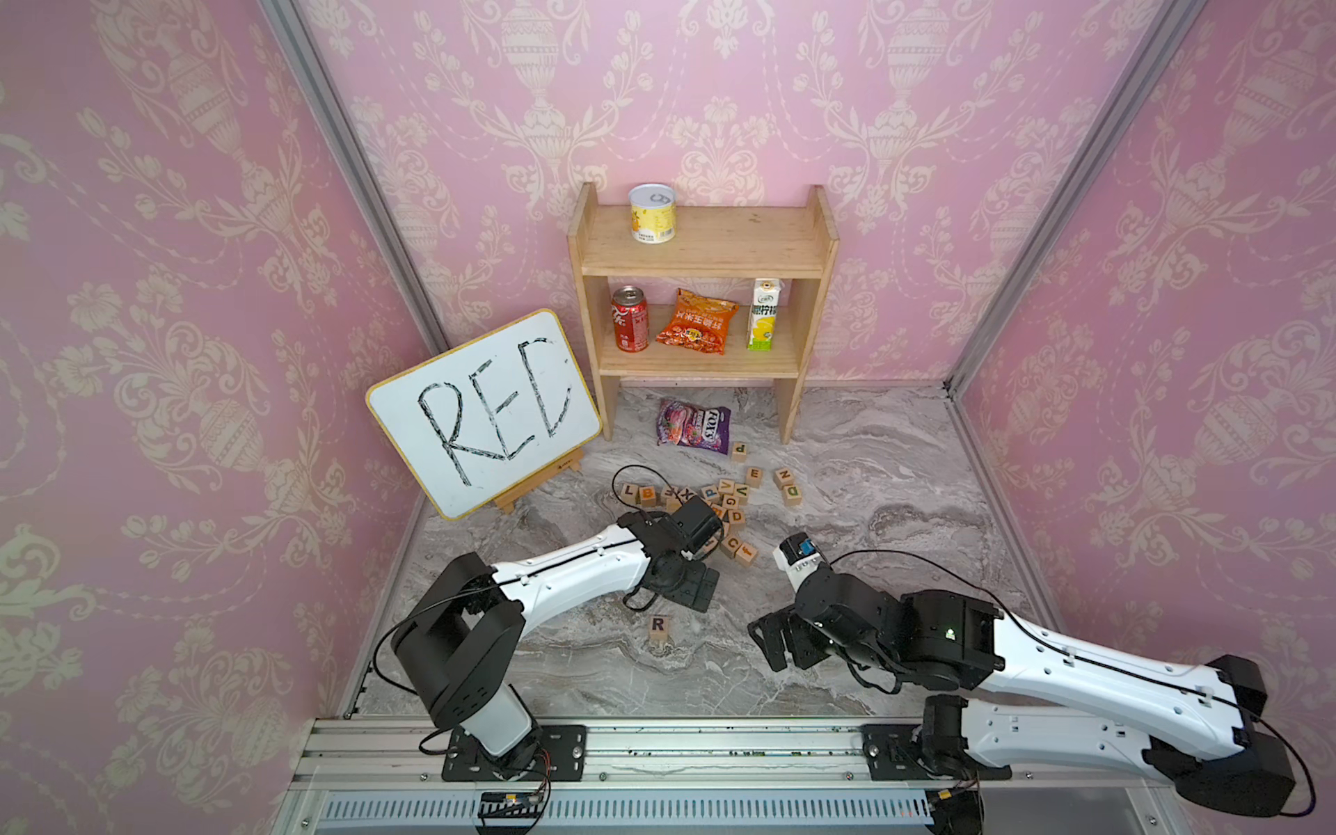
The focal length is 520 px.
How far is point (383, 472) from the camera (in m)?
0.97
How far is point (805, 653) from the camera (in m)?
0.61
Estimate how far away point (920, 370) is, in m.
1.25
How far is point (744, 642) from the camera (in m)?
0.85
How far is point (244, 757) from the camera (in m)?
0.66
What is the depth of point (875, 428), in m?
1.15
